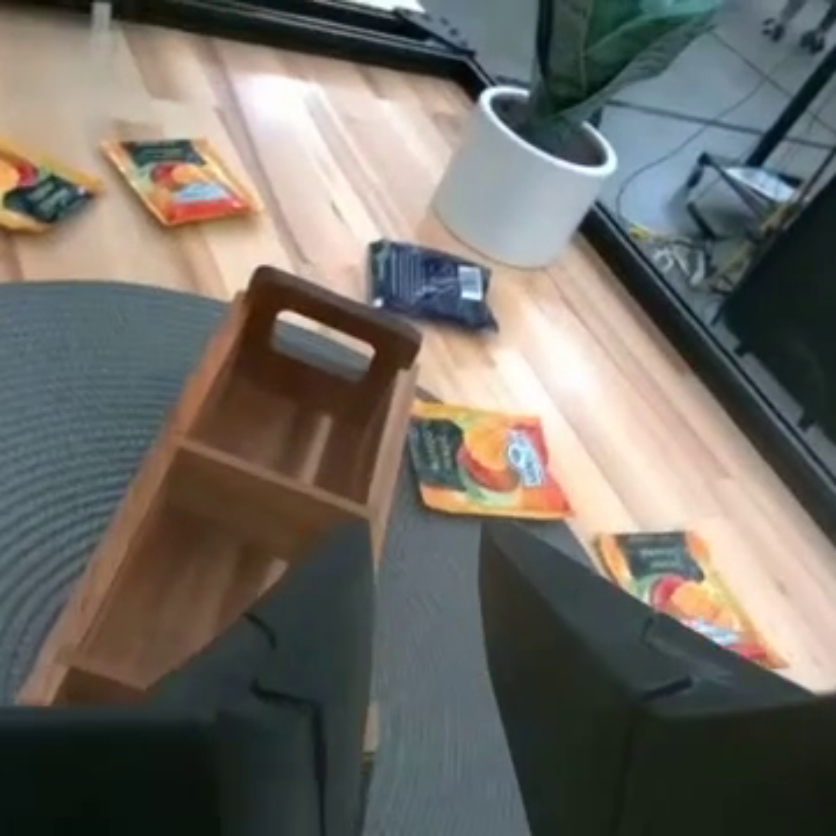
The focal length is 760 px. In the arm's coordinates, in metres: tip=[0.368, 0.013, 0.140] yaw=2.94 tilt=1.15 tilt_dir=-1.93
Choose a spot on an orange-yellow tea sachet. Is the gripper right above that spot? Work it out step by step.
Orange-yellow tea sachet: at (22, 189)
Going straight down, the gripper lands: below the picture
Error right in the picture ≈ -0.136 m
Error up in the picture ≈ 0.270 m
Picture right, in the arm's axes = (cos(yaw), sin(yaw)) = (cos(2.94), sin(2.94)) = (-0.980, 0.200)
Picture up, in the arm's axes = (-sin(yaw), cos(yaw)) = (-0.200, -0.980)
Move = error right × picture right + error up × picture up = -0.136 × (-0.980, 0.200) + 0.270 × (-0.200, -0.980) = (0.079, -0.292) m
Goal = tip + move = (0.368, 0.013) + (0.079, -0.292) = (0.447, -0.279) m
Distance to move = √(0.079² + (-0.292)²) = 0.302 m
Lined up (within 0.02 m)? 0.302 ≥ 0.02, so no
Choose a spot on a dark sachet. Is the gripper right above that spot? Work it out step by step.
Dark sachet: at (428, 286)
Going straight down, the gripper lands: below the picture
Error right in the picture ≈ 0.076 m
Error up in the picture ≈ 0.286 m
Picture right, in the arm's axes = (cos(yaw), sin(yaw)) = (cos(2.94), sin(2.94)) = (-0.980, 0.200)
Picture up, in the arm's axes = (-sin(yaw), cos(yaw)) = (-0.200, -0.980)
Move = error right × picture right + error up × picture up = 0.076 × (-0.980, 0.200) + 0.286 × (-0.200, -0.980) = (-0.132, -0.265) m
Goal = tip + move = (0.368, 0.013) + (-0.132, -0.265) = (0.236, -0.252) m
Distance to move = √((-0.132)² + (-0.265)²) = 0.296 m
Lined up (within 0.02 m)? 0.296 ≥ 0.02, so no
